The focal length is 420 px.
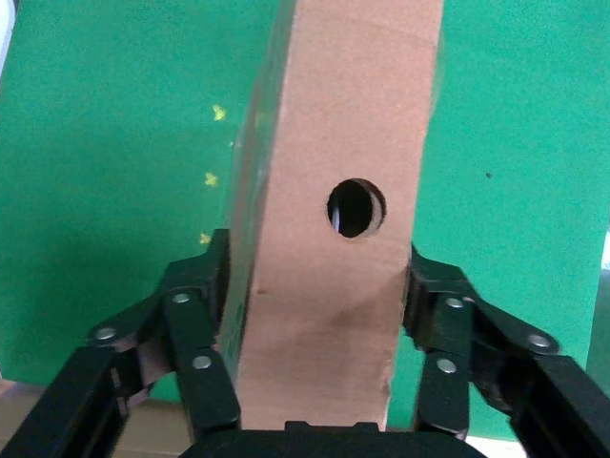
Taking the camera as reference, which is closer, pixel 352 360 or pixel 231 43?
pixel 352 360

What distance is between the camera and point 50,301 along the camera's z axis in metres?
0.33

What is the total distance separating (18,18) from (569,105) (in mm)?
511

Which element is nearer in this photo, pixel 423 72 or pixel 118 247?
pixel 423 72

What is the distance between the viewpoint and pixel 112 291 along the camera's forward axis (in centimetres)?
33.6

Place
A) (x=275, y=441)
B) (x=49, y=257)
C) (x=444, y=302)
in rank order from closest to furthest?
1. (x=275, y=441)
2. (x=444, y=302)
3. (x=49, y=257)

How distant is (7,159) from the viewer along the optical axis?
0.33 m

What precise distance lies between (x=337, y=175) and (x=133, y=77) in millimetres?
284

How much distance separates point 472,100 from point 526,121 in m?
0.06

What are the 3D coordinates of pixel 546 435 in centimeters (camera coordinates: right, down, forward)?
(5.3, 4.6, 9.3)

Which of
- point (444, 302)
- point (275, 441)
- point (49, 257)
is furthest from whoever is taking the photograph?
point (49, 257)

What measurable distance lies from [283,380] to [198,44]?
31.8cm

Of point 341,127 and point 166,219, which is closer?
point 341,127

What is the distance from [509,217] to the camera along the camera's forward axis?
1.351ft

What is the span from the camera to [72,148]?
334 millimetres

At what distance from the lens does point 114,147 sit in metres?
0.34

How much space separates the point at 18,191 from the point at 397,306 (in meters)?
0.33

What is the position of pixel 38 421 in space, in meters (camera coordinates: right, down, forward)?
(-0.049, 0.035, 0.073)

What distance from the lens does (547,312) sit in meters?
0.41

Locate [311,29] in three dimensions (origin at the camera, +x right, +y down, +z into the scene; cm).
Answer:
(0.2, -6.4, 13.3)

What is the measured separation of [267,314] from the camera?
126mm

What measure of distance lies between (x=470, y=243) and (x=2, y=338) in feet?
1.37

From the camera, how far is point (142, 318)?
10.7 cm
